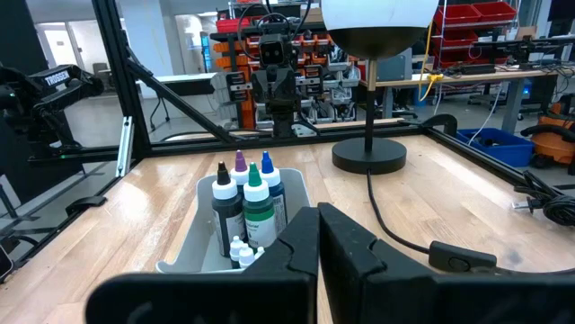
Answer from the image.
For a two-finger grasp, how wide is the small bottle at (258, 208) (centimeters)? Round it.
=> about 3 cm
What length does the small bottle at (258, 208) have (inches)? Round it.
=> about 4 in
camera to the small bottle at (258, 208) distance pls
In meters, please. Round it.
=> about 0.32 m
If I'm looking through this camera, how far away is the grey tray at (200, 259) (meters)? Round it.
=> about 0.34 m
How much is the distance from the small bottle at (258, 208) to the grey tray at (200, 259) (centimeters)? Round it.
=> about 10 cm
